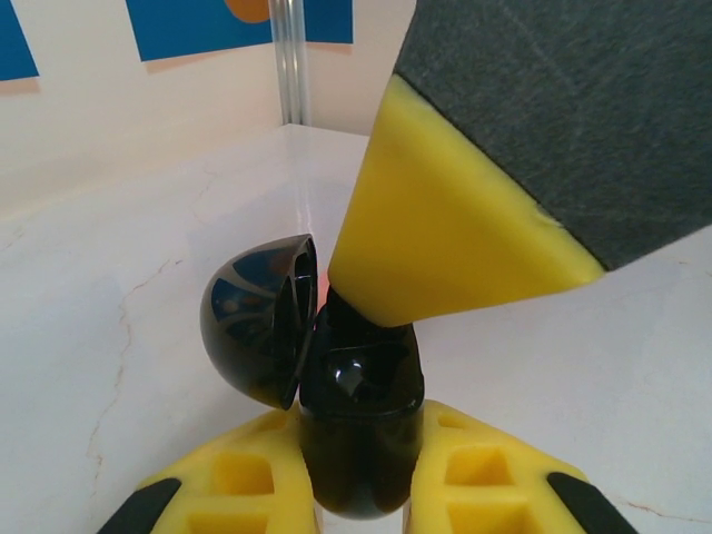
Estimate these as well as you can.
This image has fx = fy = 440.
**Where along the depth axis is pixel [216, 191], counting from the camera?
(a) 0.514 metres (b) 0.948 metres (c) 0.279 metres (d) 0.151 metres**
a

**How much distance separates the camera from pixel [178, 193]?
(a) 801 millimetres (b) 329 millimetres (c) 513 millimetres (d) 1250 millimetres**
c

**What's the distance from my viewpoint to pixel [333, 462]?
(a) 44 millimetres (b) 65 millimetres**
b

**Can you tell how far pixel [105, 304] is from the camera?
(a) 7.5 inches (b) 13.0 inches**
b

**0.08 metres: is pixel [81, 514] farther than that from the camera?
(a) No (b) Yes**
b

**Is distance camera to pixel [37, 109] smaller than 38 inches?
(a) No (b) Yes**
b

